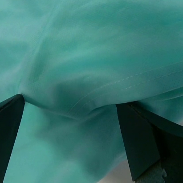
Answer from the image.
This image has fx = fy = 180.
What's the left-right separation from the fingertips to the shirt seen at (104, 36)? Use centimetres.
2.6 right

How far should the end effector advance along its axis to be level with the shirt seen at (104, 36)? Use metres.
0.023

